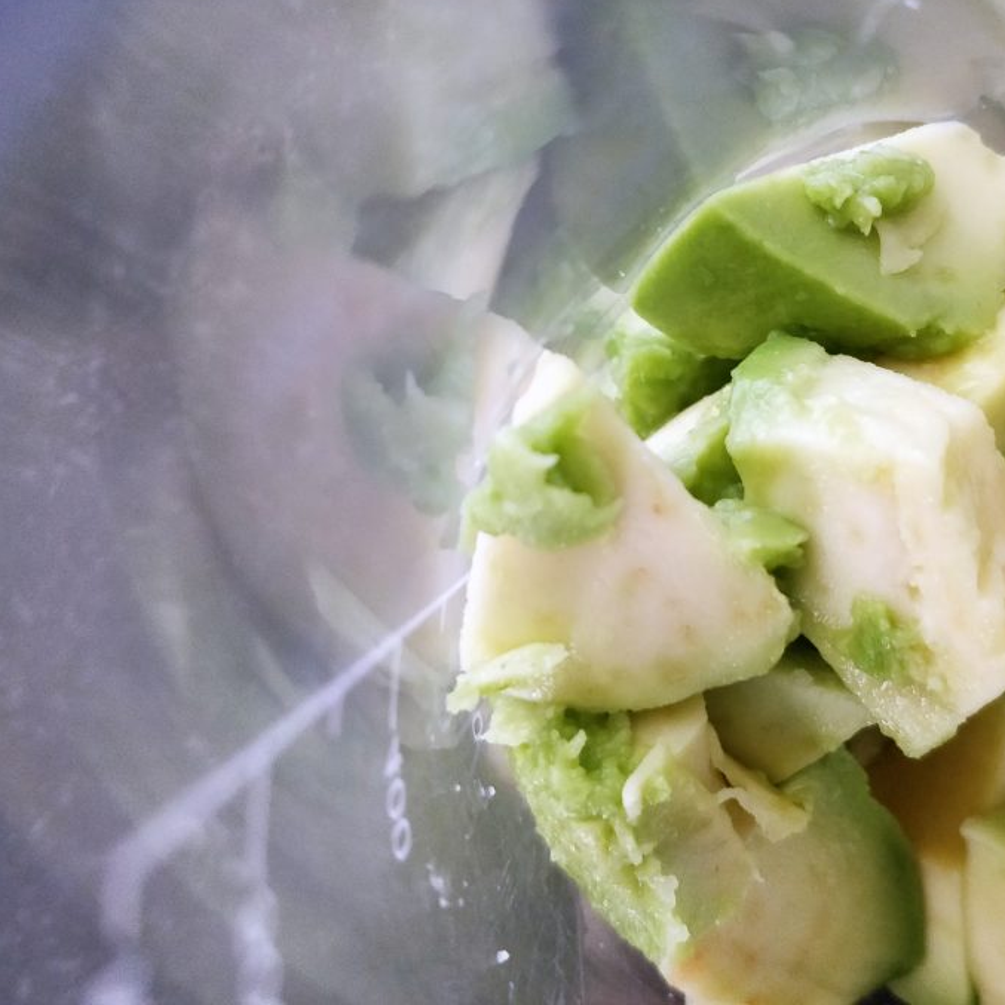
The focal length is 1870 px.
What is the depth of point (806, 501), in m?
0.13
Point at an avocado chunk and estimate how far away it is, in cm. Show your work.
Position in the image: (897, 535)
Edges: (781, 336), (993, 698)
Size in the image = √((993 − 781)² + (698 − 336)²) = 420 px
Real size ≈ 2.9 cm
Depth = focal length × real size ÷ size in the image = 1870 × 2.9 ÷ 420 = 12.9 cm
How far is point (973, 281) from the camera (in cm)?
14.3
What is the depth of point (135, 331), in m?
0.15
